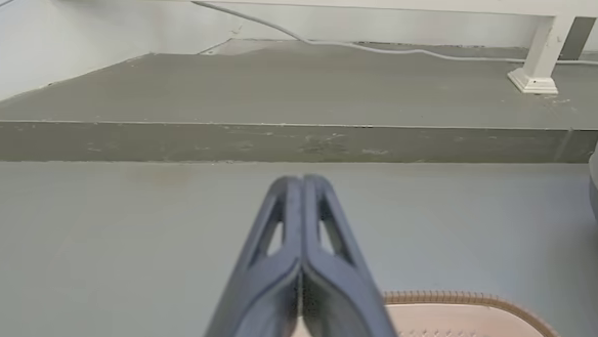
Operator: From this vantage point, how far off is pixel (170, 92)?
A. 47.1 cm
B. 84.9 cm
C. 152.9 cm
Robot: B
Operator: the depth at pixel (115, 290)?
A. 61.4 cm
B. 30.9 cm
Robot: A
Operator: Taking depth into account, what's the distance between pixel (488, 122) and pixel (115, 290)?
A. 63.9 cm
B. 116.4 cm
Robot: A
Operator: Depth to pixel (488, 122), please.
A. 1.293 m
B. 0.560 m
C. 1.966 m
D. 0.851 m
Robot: D
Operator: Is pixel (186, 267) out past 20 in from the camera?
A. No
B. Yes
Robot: B
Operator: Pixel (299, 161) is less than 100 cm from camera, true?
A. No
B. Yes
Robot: B
